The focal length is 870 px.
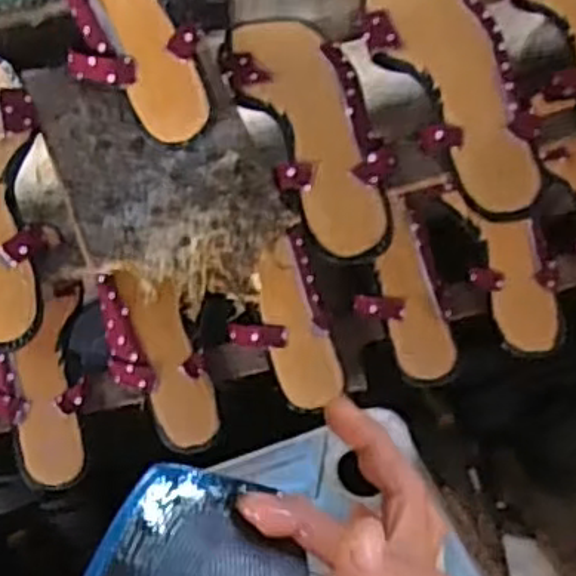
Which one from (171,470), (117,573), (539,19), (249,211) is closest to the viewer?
(117,573)

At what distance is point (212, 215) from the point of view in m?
0.57

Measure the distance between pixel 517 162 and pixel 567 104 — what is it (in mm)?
76

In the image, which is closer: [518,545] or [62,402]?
[62,402]

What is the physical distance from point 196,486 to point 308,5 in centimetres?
60.2

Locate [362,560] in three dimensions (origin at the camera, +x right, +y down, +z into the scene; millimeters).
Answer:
(27, 102, 323)

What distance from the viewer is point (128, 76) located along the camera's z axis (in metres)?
0.62

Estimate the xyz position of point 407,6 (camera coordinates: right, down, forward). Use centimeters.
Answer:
(9.0, -21.6, 70.5)

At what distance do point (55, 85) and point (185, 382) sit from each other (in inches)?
10.30

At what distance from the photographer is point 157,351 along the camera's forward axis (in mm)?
726

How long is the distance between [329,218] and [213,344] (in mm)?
209

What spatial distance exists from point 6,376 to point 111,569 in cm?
40.2

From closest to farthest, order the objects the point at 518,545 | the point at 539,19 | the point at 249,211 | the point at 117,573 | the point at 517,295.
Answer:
the point at 117,573, the point at 249,211, the point at 539,19, the point at 517,295, the point at 518,545

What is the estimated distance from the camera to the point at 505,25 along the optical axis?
70.5 cm

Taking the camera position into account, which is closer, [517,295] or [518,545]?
[517,295]

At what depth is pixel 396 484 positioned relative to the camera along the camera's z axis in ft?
1.27

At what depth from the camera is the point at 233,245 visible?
0.59 meters

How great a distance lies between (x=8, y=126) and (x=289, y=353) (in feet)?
0.98

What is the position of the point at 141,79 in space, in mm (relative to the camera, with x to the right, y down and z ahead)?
(-105, -148, 622)

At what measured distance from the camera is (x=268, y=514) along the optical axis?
35.2cm

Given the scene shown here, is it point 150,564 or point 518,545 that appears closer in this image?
point 150,564

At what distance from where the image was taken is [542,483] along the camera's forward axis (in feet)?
3.22

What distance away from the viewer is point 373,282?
0.79m
